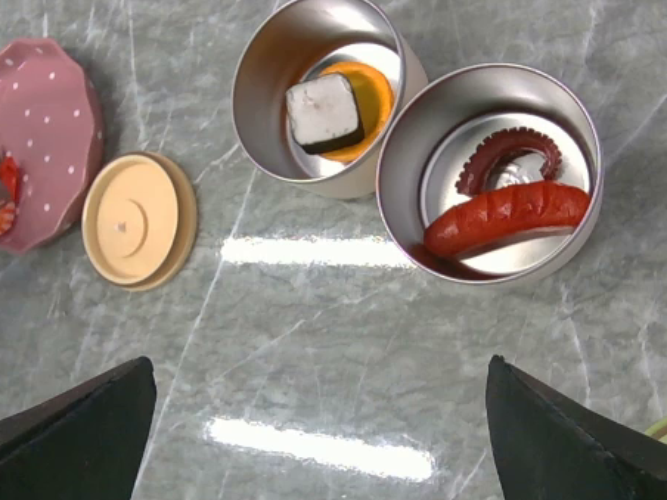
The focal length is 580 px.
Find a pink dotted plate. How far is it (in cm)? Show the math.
Location: (33, 98)
Endpoints: (27, 39), (27, 250)
Size in pixels = 250 − 39 = 211 px
True size ≈ 19.2 cm
Depth = focal length × true size / size in pixels = 580 × 19.2 / 211 = 52.8 cm
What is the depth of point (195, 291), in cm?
45.7
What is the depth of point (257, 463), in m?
0.429
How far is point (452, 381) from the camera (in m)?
0.367
